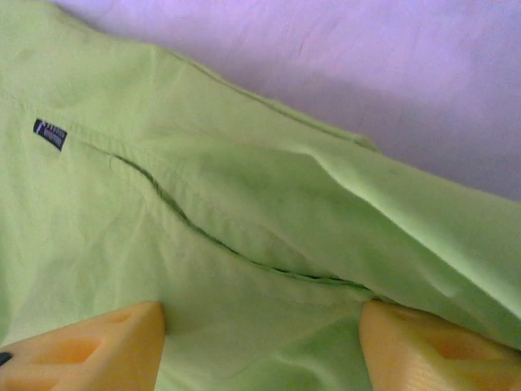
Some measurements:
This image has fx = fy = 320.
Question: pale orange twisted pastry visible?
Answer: No

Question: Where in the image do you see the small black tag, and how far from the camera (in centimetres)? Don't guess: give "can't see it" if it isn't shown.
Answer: (x=49, y=133), 14 cm

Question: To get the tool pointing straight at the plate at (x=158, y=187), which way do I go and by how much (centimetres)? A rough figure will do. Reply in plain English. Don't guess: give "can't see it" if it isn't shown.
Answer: can't see it

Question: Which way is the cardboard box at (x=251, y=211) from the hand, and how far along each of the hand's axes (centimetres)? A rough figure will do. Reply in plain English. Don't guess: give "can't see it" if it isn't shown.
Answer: can't see it

